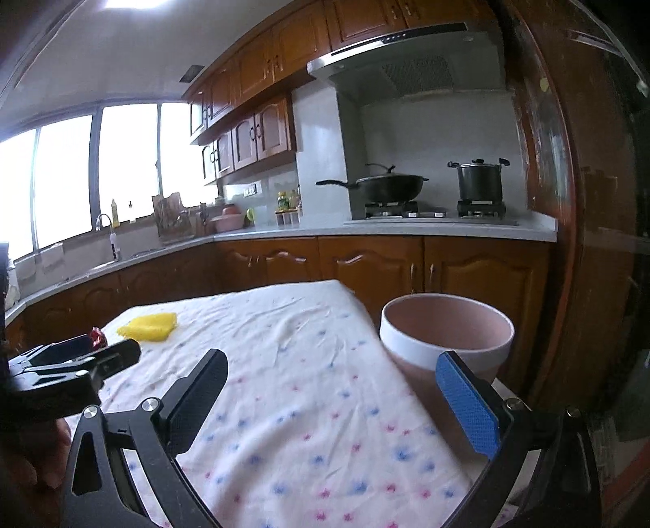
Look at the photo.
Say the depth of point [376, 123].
122.2 cm.
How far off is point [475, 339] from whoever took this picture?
36.7 cm.
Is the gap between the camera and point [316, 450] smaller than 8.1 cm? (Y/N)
N.
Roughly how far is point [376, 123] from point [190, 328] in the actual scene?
138.2 cm.
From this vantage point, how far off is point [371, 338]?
34.6 cm.
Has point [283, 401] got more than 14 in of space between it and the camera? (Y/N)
N.
